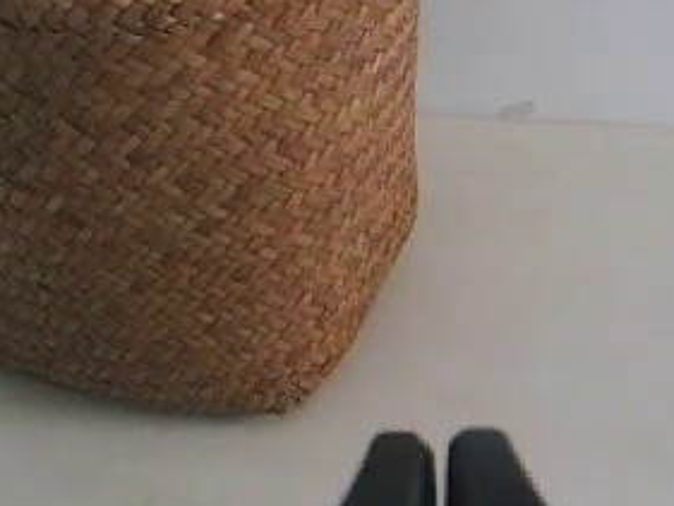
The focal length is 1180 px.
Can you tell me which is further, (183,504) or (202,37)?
(183,504)

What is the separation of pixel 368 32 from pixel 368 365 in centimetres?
15.8

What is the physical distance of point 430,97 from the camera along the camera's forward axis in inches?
26.24

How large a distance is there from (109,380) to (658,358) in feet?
0.753

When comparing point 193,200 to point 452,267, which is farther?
point 452,267

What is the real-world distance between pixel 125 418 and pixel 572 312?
0.201m

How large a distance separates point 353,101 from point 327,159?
0.95 inches

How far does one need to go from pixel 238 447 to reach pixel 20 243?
0.393 feet

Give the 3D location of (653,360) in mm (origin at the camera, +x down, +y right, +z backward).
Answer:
(47, 136, -503)

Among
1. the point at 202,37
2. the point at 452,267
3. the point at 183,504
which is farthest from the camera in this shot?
the point at 452,267

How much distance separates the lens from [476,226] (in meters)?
0.599

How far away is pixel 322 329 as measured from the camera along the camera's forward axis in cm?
47.7

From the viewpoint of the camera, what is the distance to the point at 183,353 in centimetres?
46.8

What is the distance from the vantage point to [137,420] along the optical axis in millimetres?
513

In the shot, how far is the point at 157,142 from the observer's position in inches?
16.07

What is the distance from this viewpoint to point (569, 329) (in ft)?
1.724

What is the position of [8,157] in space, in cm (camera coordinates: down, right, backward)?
(-3.4, -11.3, -42.2)

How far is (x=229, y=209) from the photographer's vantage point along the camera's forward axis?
0.430m

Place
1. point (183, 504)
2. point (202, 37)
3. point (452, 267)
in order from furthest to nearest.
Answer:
point (452, 267) → point (183, 504) → point (202, 37)

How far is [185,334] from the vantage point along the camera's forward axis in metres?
0.463

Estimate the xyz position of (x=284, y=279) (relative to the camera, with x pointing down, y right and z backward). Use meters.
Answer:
(0.010, -0.020, -0.455)

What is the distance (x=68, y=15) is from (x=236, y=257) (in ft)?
0.369
